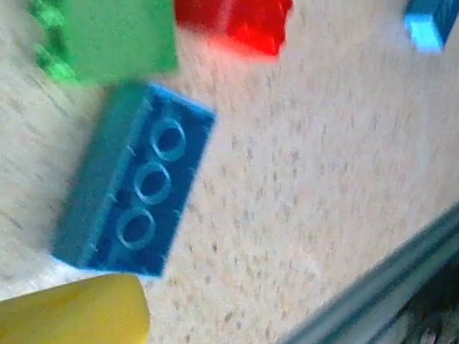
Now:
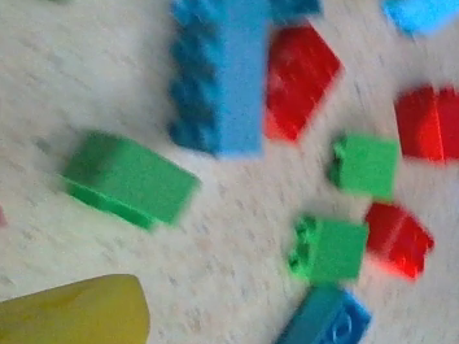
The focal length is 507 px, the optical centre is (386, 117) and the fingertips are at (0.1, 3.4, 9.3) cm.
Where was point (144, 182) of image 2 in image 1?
out of view
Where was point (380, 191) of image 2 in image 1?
out of view
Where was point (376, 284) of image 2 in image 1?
[229, 74]
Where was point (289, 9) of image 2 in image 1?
out of view
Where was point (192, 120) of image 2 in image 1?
out of view
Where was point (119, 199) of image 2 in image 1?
out of view
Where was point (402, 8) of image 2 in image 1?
out of view
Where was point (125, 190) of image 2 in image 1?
out of view
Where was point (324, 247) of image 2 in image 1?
[92, 28]
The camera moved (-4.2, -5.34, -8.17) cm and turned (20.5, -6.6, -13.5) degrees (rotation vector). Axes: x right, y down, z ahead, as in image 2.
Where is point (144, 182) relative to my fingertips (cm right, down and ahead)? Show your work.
Same point in image 1: out of view, so can't triangulate
Depth by eye ≈ 16.5 cm
Right of the camera = (x - centre x) · depth / focal length = (144 - 386) · 16.5 / 507 = -7.9 cm
Down from the camera = (y - centre y) · depth / focal length = (182 - 117) · 16.5 / 507 = 2.1 cm
From the fingertips = (right, down, depth) - fingertips = (-7.9, 2.1, 16.5) - (0.1, 3.4, 9.3) = (-8.0, -1.3, 7.2) cm
Between the fingers? no
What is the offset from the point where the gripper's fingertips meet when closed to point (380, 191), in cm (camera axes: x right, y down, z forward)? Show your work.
Same point in image 1: out of view, so can't triangulate
Depth by eye ≈ 26.5 cm
Right of the camera = (x - centre x) · depth / focal length = (380 - 386) · 26.5 / 507 = -0.3 cm
Down from the camera = (y - centre y) · depth / focal length = (191 - 117) · 26.5 / 507 = 3.9 cm
From the fingertips = (right, down, depth) - fingertips = (-0.3, 3.9, 26.5) - (0.1, 3.4, 9.3) = (-0.4, 0.5, 17.2) cm
Between the fingers? no
